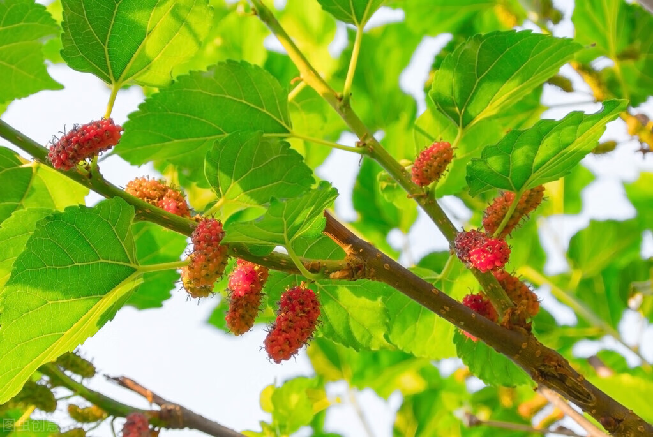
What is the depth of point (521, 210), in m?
0.804
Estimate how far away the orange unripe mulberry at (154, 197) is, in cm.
79.7
